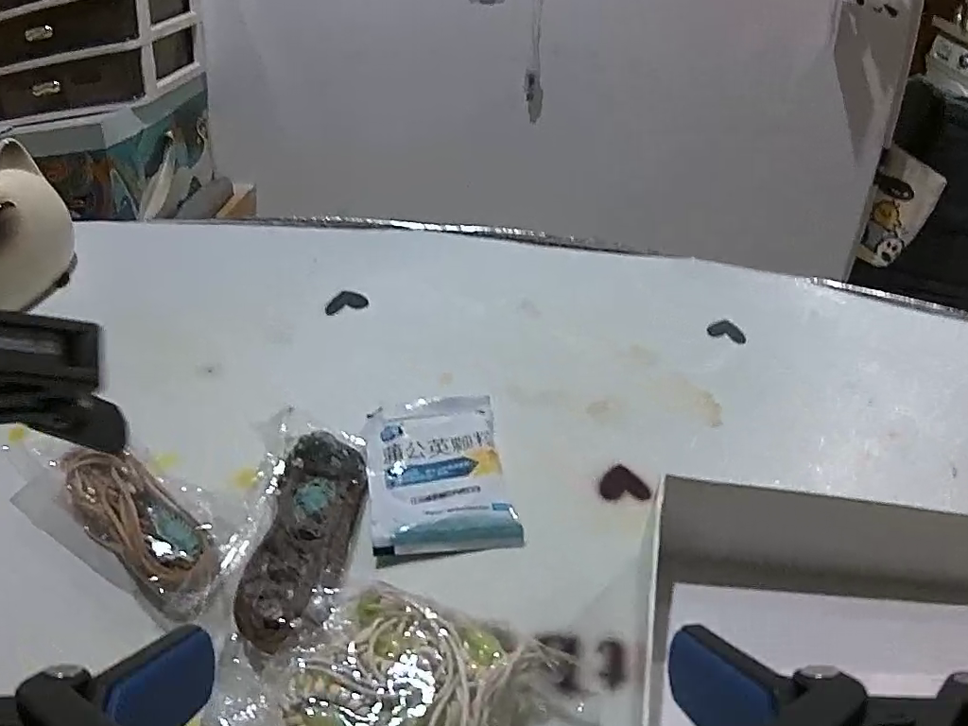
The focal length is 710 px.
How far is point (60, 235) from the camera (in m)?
0.487
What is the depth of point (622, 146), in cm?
103.8
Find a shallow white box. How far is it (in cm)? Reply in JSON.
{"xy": [902, 596], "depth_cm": 29.4}
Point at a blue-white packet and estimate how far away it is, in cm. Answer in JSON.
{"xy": [440, 494], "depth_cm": 33.5}
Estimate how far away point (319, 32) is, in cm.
98.4
